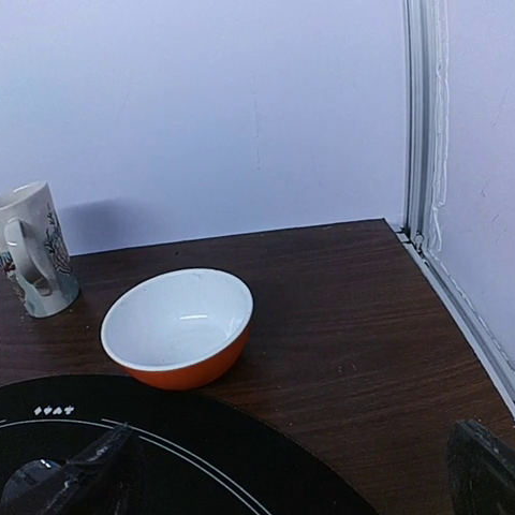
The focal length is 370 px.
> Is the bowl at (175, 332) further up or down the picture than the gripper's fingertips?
Up.
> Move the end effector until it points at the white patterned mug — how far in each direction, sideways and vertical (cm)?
Left 25 cm, up 0 cm.
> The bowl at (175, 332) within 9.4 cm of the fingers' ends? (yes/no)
No.
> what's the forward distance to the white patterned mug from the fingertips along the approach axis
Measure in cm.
20 cm.
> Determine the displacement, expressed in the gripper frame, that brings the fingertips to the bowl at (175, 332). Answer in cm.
Left 10 cm, down 9 cm, forward 18 cm.
